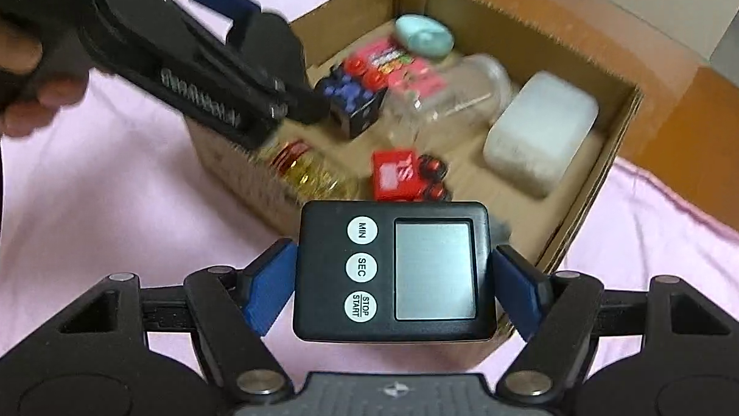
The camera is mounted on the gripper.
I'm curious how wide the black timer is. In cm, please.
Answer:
5.9cm.
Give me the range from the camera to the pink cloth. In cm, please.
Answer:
30.6cm.
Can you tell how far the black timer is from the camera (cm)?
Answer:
13.3cm.
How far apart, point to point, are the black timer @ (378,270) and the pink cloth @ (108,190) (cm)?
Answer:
28.3cm.
